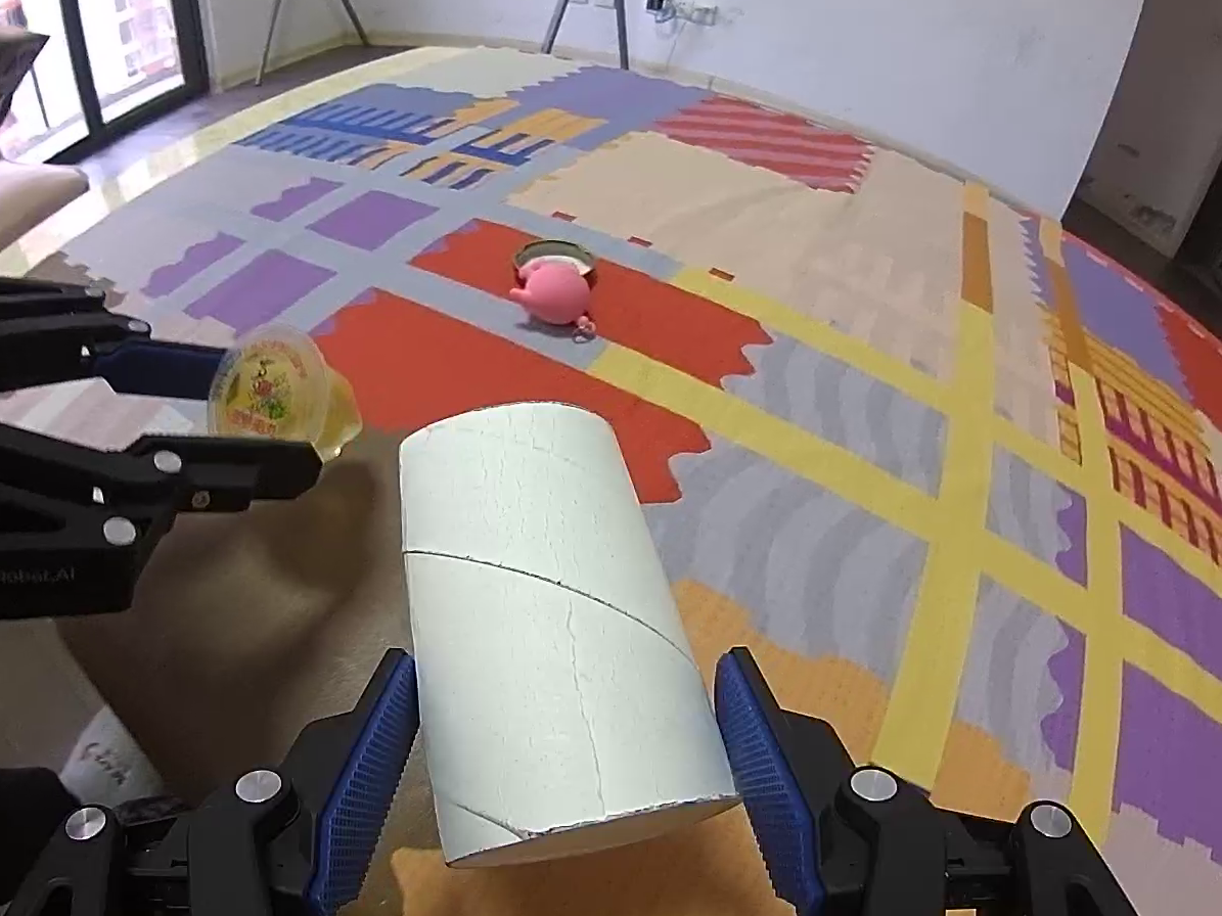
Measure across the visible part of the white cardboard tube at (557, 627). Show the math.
True span ≈ 5.2 cm
Opposite edges: (413, 654), (676, 605)
Span in pixels = √((676 − 413)² + (654 − 605)²) = 268 px
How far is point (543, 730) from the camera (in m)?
0.097
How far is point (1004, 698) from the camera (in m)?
0.181
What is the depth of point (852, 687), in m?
0.184
